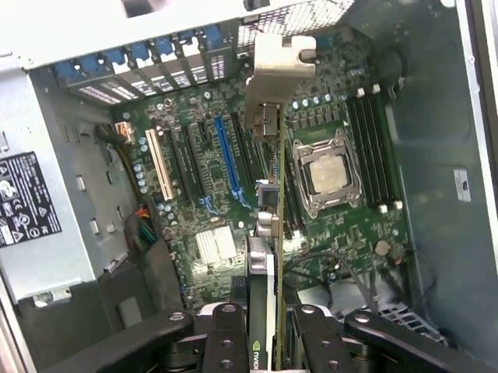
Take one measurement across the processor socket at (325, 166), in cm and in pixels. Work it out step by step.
Physical size ≈ 8.3 cm
Endpoints: (319, 142), (335, 205)
Apparent size = √((335 - 319)² + (205 - 142)²) = 65 px
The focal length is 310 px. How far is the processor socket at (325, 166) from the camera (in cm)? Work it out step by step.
Distance = focal length × physical size / apparent size = 310 × 8.3 / 65 = 39.6 cm
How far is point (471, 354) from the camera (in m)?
0.332
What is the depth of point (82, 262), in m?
0.236
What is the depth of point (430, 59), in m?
0.280
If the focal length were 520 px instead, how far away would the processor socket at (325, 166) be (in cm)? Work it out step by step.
Distance = focal length × physical size / apparent size = 520 × 8.3 / 65 = 66.4 cm
